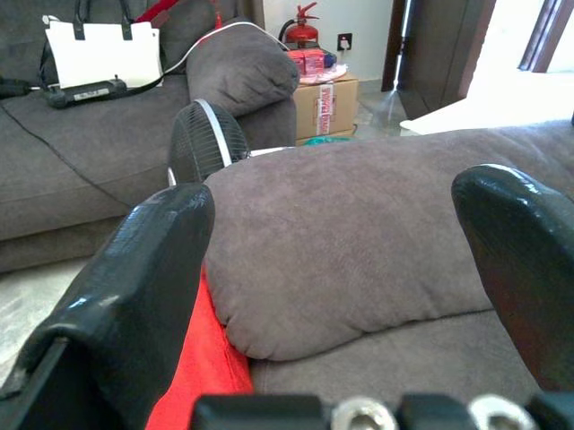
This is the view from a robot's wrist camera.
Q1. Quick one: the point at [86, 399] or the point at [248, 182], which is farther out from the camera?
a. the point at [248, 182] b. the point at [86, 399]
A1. a.

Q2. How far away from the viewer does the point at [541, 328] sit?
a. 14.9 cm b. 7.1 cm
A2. b.

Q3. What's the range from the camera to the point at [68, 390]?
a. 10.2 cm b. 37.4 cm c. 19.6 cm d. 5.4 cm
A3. d.

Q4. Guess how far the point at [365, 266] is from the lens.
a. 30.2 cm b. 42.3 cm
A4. b.

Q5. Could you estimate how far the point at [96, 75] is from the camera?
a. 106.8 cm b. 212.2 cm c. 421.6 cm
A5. a.

